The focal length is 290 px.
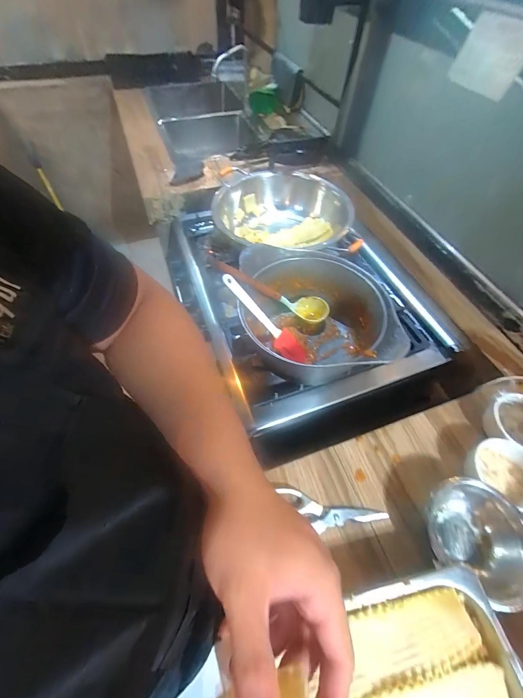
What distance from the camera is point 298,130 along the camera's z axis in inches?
43.70

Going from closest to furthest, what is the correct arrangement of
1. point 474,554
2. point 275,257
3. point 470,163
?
1. point 474,554
2. point 275,257
3. point 470,163

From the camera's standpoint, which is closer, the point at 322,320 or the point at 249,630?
the point at 249,630

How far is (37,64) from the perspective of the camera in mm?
1622

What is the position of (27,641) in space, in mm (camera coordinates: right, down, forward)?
(-124, 155, 155)

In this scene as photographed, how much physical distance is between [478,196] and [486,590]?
1338 mm

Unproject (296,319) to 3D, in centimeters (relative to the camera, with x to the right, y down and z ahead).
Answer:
(8.5, -7.3, 71.2)

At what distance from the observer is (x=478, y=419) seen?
54.3 cm

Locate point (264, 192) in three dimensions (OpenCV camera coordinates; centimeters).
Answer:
(0.8, -48.7, 90.8)

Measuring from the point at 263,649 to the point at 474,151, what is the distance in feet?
4.74

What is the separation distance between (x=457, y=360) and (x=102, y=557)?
760 mm

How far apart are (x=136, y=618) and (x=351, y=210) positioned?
3.106 feet

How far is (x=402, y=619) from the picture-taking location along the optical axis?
370 millimetres

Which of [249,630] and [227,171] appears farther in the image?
[227,171]

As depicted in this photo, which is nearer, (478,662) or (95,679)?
(95,679)

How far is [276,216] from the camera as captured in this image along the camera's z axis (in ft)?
3.10

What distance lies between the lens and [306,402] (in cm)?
63.0

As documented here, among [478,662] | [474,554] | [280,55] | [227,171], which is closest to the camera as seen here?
[478,662]

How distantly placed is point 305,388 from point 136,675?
48.2cm

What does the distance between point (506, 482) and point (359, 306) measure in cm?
41.9

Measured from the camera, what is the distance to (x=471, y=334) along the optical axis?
0.72 metres

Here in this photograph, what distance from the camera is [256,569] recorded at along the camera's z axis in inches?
7.55

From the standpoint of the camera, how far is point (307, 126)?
49.47 inches
